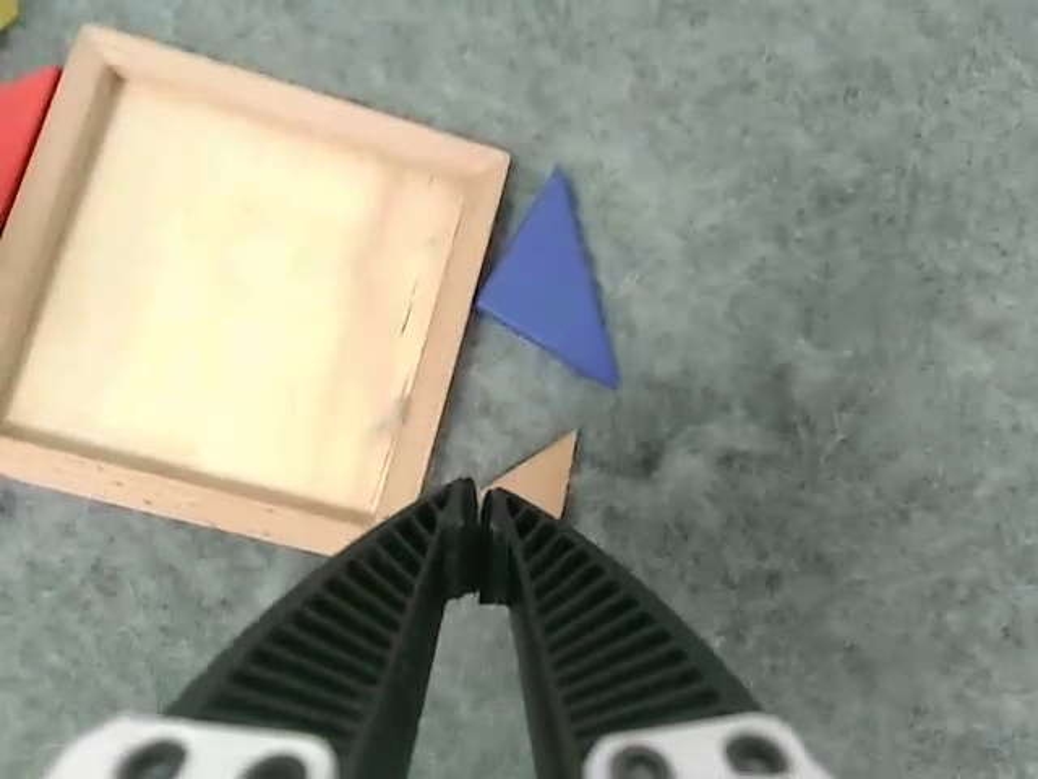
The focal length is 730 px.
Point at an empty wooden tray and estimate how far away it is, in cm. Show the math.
Location: (446, 335)
Edge pixels: (170, 516), (287, 84)
Size in the image = sqrt((287 - 170)^2 + (516 - 84)^2) = 448 px
True size: about 12.2 cm
Distance = focal length * true size / size in the image = 730 * 12.2 / 448 = 19.9 cm
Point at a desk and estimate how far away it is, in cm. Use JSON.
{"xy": [811, 245], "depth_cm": 23.2}
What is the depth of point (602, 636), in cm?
9.4
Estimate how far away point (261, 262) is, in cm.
20.5
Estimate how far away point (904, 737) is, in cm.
22.0
